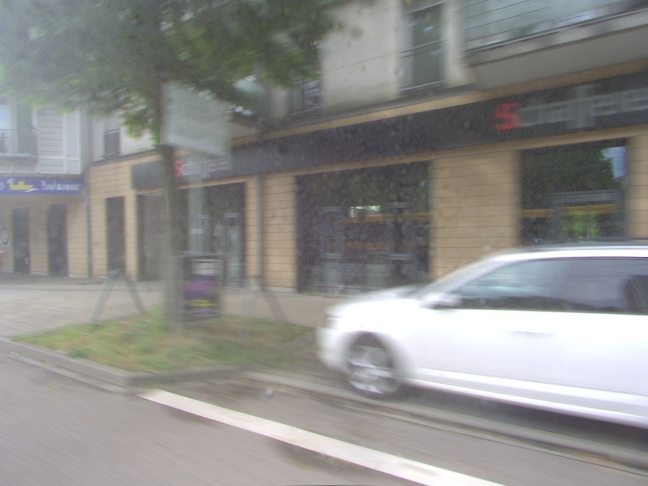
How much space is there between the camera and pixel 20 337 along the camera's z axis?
20.1 ft

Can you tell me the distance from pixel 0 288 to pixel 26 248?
30.4ft

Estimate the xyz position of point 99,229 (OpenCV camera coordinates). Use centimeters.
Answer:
(-862, -51, 1537)

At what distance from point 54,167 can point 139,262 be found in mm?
5092

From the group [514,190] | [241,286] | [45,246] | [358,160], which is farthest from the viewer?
[45,246]

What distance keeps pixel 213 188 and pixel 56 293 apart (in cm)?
519

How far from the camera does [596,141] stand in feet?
22.7

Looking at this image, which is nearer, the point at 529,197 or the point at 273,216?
the point at 273,216

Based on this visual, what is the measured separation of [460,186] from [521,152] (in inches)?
51.3

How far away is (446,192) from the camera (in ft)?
27.2

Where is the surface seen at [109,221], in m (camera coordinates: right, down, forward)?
(-8.13, -0.77, 15.17)

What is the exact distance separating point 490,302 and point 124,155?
14.7 metres

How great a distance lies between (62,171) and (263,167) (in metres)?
9.45

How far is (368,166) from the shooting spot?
926 cm

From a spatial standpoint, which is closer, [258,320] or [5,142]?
[258,320]

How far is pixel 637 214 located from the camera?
21.7 feet

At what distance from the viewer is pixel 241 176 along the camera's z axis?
37.4 feet

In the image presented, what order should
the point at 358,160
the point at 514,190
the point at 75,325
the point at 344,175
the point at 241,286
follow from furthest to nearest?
the point at 241,286
the point at 344,175
the point at 358,160
the point at 514,190
the point at 75,325

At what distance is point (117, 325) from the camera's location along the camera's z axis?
664 cm

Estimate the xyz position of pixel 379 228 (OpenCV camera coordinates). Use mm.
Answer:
(2469, -634, 17577)

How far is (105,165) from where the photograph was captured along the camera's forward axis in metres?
15.1

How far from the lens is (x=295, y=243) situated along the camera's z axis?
10.5m

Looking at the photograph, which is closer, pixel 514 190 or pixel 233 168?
pixel 514 190
